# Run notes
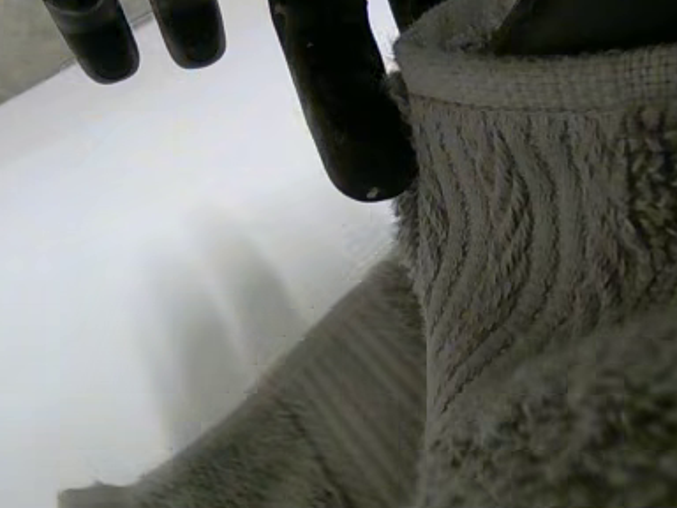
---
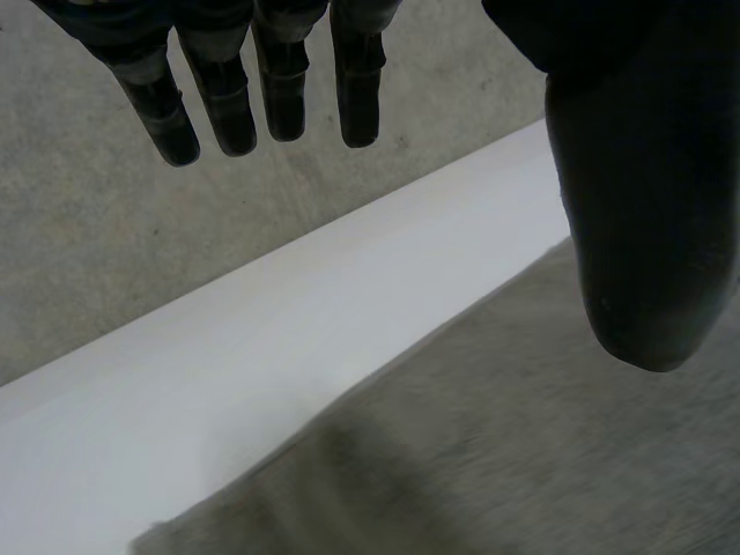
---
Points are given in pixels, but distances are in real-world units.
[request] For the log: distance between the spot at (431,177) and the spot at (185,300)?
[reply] 45.1 centimetres
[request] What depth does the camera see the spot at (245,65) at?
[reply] 63.7 centimetres
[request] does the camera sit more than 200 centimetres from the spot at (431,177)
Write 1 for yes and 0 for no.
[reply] 0
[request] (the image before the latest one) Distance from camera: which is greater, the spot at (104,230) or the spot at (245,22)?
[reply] The spot at (245,22)
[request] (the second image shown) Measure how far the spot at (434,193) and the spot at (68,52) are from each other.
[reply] 51.2 centimetres
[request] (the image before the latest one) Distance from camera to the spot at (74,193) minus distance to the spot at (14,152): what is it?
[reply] -8.5 centimetres
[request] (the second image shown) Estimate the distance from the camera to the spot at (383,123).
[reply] 76.0 centimetres
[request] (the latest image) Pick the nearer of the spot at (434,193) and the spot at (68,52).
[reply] The spot at (68,52)
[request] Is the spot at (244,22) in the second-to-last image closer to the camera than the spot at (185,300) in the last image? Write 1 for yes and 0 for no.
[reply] 1
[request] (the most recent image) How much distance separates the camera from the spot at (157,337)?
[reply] 56.2 centimetres
